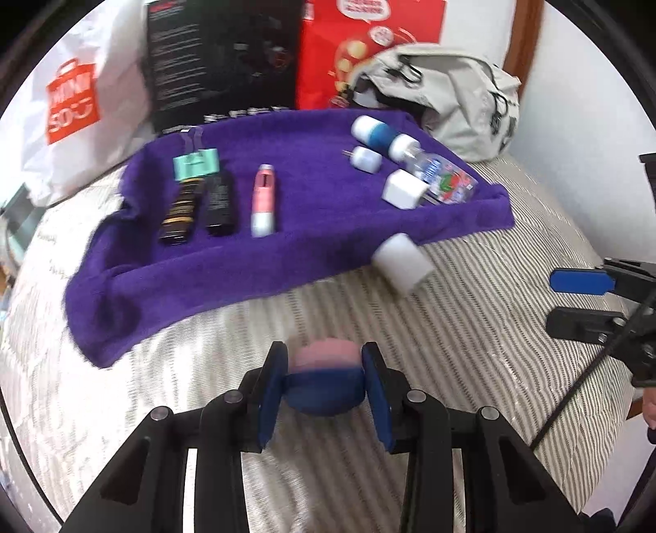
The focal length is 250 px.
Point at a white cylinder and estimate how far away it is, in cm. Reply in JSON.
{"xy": [397, 258], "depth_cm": 14.4}
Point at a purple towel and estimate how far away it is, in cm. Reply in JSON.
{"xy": [133, 285], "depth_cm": 10.7}
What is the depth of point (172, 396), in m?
0.109
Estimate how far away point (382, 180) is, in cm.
22.5
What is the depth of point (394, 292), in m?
0.160
